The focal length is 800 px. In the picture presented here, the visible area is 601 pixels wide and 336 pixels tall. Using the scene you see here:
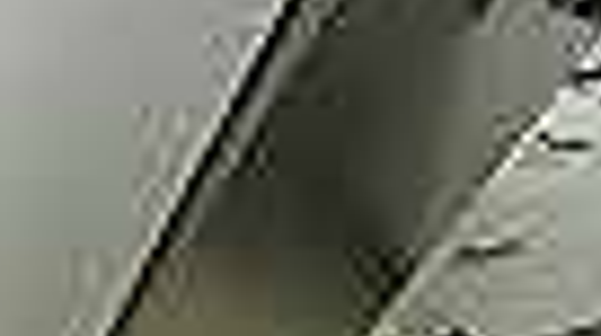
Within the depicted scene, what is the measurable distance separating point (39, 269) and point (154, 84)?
180mm

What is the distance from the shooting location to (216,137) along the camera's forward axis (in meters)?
0.681

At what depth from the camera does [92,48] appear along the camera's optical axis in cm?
53.3

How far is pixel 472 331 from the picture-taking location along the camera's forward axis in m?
1.811

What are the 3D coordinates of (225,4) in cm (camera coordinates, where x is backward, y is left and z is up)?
(-58.8, 5.4, 11.7)

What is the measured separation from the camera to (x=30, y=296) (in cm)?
64.9

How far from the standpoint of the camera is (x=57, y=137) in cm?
56.0

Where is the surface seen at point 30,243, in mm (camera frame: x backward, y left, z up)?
(-607, 205, -58)

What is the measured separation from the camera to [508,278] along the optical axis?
176.5 cm

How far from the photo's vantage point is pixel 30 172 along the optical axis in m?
0.565

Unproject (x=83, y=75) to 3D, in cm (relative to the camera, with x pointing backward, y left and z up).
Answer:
(-54.3, 14.5, 6.1)

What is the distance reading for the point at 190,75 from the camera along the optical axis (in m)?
0.608

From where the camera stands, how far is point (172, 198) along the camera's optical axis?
2.277ft
